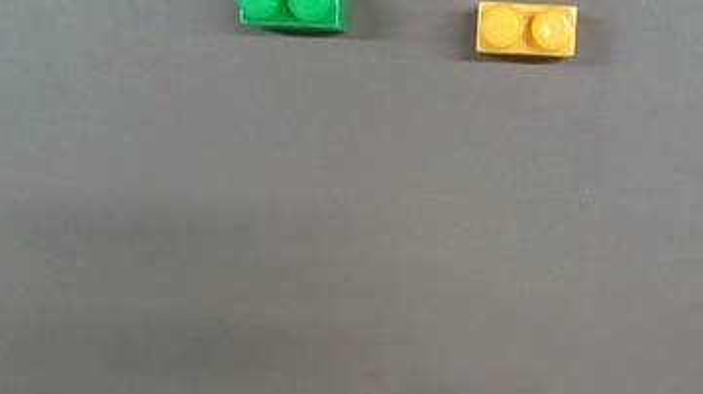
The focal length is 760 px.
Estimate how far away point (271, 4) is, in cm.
47.0
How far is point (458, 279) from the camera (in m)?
0.549
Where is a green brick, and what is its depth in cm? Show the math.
Location: (289, 4)
Endpoints: (235, 0), (343, 5)
Span in the image = sqrt((343 - 235)^2 + (5 - 0)^2) = 108 px
Physical span: about 6.6 cm
Distance = focal length * physical span / span in the image = 760 * 6.6 / 108 = 46.4 cm
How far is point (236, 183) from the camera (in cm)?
53.6
